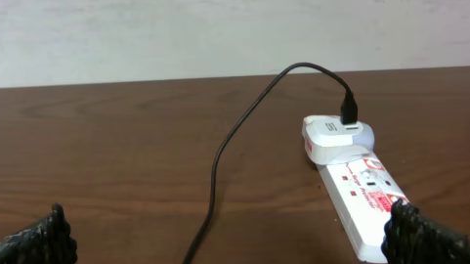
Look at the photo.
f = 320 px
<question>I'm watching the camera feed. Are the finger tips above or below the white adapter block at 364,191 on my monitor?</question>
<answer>below</answer>
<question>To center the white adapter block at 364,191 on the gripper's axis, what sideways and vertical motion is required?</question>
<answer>13.2 cm right and 10.8 cm down</answer>
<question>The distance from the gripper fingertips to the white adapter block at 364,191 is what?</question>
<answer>24.4 cm</answer>
